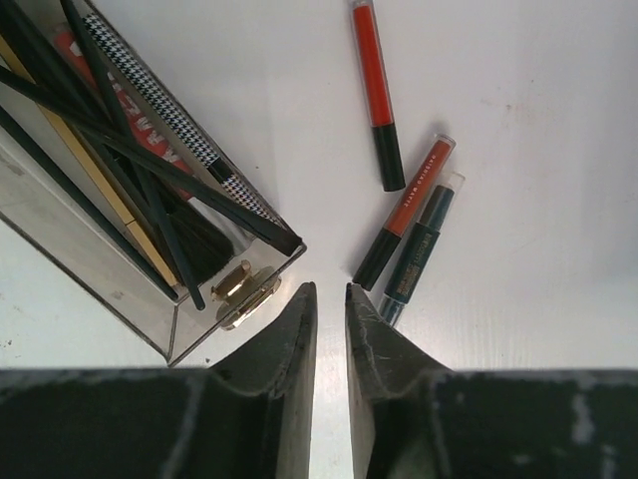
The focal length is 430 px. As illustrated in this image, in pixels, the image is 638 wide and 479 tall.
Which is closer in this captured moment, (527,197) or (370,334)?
(370,334)

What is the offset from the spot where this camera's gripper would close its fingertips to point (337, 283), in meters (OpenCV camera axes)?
(0.007, 0.009, 0.116)

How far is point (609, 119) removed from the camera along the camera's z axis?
285 millimetres

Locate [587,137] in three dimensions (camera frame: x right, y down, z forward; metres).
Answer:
(0.184, -0.070, 0.284)

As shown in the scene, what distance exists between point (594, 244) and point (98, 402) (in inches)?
13.79

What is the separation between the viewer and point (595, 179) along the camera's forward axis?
29.3cm

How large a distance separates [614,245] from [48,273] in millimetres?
372

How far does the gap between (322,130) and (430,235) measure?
89 millimetres

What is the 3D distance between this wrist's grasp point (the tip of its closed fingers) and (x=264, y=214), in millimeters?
99

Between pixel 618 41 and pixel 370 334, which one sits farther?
pixel 618 41

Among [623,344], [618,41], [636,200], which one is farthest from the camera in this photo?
[623,344]

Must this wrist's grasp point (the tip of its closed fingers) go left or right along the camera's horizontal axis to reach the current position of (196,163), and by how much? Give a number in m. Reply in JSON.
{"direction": "left", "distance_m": 0.068}

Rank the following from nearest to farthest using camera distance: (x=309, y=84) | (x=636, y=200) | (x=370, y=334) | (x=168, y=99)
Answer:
1. (x=370, y=334)
2. (x=168, y=99)
3. (x=309, y=84)
4. (x=636, y=200)

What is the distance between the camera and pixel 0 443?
0.031 m

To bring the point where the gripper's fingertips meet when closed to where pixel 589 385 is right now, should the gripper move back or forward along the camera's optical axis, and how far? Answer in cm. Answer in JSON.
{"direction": "back", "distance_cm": 11.7}

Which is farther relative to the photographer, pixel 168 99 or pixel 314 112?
pixel 314 112

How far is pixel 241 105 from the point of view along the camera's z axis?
0.755 ft

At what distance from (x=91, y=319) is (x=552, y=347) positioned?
316mm

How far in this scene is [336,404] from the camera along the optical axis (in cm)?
28.5

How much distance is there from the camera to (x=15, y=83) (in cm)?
18.8

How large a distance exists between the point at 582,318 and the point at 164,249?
0.992 ft

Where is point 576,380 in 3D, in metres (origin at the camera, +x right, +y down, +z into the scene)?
(0.020, 0.011, 0.033)

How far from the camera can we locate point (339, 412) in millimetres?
287

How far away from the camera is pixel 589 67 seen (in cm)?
27.3

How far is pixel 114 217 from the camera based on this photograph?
225mm

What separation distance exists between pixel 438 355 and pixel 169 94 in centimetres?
23.4

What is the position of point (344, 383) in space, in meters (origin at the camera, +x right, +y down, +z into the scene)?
(0.017, 0.096, 0.283)
